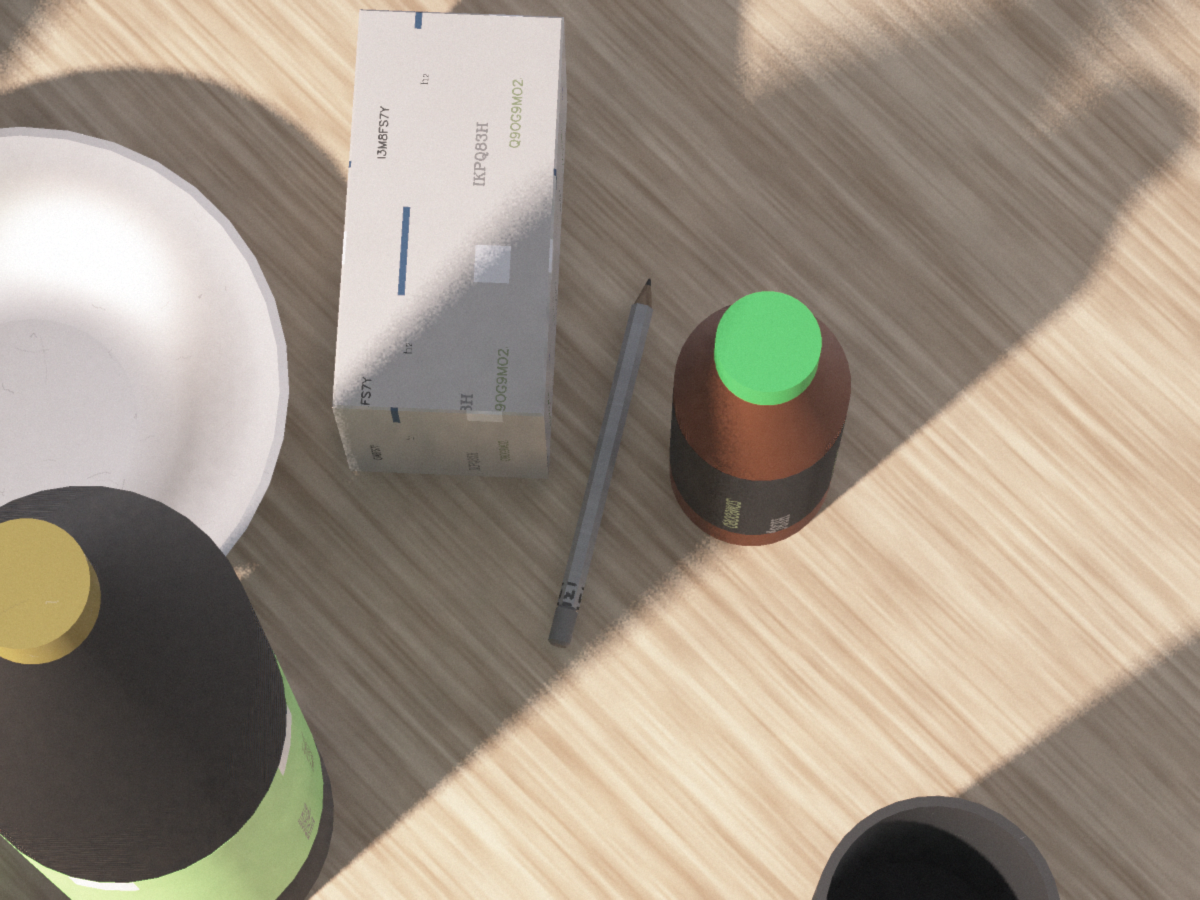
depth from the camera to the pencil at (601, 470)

106.5 cm

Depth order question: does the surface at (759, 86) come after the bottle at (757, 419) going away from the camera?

yes

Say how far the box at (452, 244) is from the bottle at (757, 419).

11.9 cm

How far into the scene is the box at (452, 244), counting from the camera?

101.7 cm

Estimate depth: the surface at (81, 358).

107.9 cm

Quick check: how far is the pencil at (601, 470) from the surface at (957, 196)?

15.1 cm

